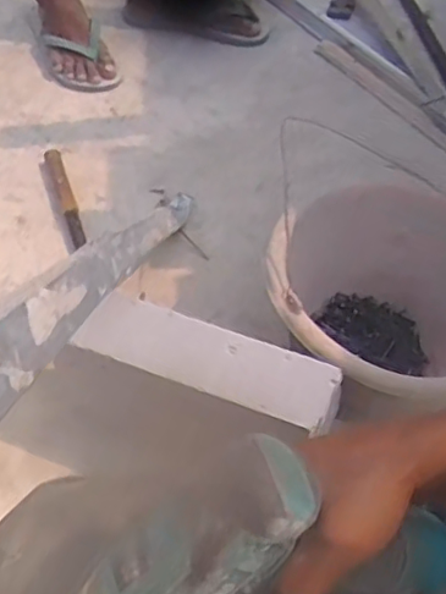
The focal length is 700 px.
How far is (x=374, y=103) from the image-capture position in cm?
119.4

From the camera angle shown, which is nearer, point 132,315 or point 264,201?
point 132,315

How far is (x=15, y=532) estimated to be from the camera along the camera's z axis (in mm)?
431

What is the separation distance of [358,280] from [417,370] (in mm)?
143

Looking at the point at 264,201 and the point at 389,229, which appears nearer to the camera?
the point at 389,229

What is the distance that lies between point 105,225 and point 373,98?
51.9 centimetres

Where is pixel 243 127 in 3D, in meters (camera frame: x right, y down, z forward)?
(0.034, -0.278, 1.147)

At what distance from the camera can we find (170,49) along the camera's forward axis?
1273 mm

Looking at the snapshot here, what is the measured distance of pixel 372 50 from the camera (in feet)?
4.169

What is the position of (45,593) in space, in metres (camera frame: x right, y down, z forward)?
(-0.098, 0.163, 0.391)

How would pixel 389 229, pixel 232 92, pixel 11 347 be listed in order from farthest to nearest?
pixel 232 92 → pixel 389 229 → pixel 11 347

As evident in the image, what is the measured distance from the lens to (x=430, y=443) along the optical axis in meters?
0.349

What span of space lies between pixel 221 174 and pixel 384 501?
825 mm

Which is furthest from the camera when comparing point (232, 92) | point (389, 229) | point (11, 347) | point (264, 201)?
point (232, 92)

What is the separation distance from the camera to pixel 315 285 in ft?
3.213

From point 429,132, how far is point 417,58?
19.3 cm

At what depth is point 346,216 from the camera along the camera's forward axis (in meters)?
0.881

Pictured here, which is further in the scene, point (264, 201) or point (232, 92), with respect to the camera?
point (232, 92)

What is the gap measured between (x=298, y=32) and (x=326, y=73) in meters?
0.143

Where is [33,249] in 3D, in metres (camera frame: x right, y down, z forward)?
(-0.273, -0.068, 1.015)

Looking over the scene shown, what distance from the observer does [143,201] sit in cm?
108.1

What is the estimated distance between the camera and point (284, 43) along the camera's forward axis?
4.304 ft

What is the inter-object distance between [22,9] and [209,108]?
444 millimetres
